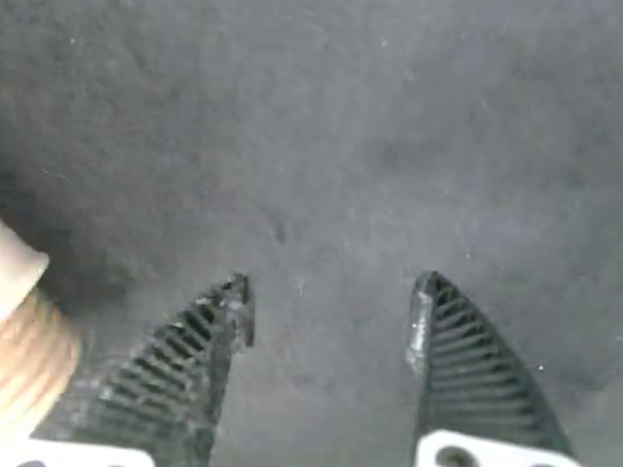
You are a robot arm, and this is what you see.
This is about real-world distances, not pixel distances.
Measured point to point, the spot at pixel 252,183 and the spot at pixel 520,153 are 81 millimetres apart.
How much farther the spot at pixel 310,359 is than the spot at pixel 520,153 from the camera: 47 millimetres.
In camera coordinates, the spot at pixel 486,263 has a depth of 179 millimetres.
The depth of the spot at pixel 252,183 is 165 millimetres.
